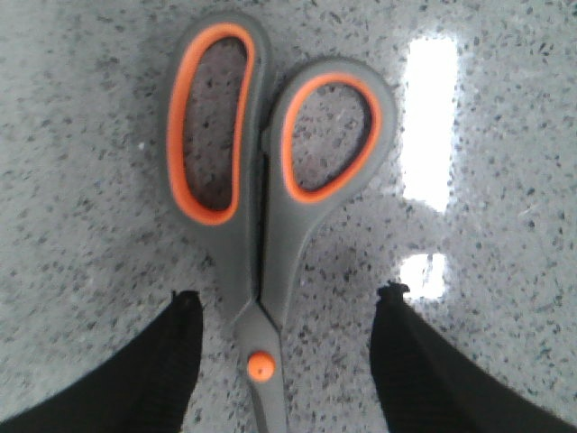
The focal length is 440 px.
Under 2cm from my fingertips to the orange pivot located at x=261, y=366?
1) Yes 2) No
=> 2
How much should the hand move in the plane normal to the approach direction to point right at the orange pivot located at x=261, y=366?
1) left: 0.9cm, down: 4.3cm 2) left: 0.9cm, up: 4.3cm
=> 1
